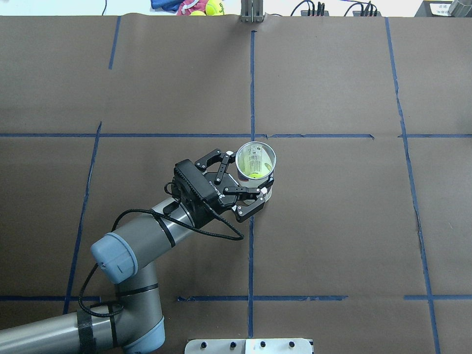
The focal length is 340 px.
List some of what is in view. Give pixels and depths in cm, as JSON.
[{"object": "small metal cylinder", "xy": [459, 8], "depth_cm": 107.5}, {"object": "tennis balls beside cloth", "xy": [213, 7], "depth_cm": 111.3}, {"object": "aluminium frame post", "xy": [251, 11], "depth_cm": 99.2}, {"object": "pink cloth", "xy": [186, 7], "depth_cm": 115.8}, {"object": "blue cloth", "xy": [172, 6], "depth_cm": 117.6}]
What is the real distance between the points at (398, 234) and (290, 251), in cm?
26.0
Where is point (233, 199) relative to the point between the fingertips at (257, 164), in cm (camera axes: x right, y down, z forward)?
-4.4, 6.5, -5.9
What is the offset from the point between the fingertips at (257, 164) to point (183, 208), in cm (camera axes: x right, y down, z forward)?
-12.4, 7.6, -10.4
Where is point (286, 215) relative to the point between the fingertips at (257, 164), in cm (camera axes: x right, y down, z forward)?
6.7, 11.6, 14.3
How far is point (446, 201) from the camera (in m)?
0.838
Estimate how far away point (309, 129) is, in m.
0.902
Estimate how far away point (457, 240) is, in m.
0.802
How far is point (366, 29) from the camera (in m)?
1.025
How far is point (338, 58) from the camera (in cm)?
98.6
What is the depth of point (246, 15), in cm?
100.8
